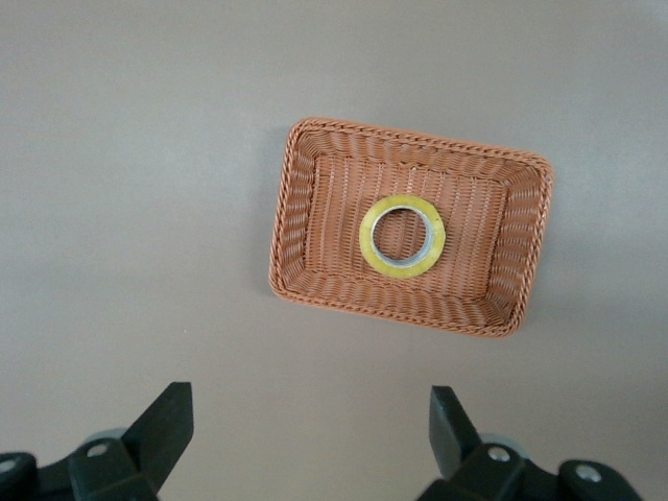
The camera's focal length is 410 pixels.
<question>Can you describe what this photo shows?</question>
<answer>A rectangular brown wicker basket sits on a plain grey surface, with a roll of yellow tape lying inside it. Two black gripper fingers reach in from the bottom corners of the view.</answer>
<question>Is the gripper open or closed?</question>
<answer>The gripper is open.</answer>
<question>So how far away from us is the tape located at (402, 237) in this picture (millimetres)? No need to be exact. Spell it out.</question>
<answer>Five hundred eighty-six millimetres</answer>
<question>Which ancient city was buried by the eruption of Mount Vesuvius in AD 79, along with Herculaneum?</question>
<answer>Pompeii was buried by that eruption.</answer>
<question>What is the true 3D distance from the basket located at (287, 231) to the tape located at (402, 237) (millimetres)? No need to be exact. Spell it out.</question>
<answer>One hundred sixty-five millimetres</answer>
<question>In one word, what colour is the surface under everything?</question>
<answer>Grey</answer>
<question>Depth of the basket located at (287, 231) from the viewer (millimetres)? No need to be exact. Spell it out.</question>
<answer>Five hundred fifty millimetres</answer>
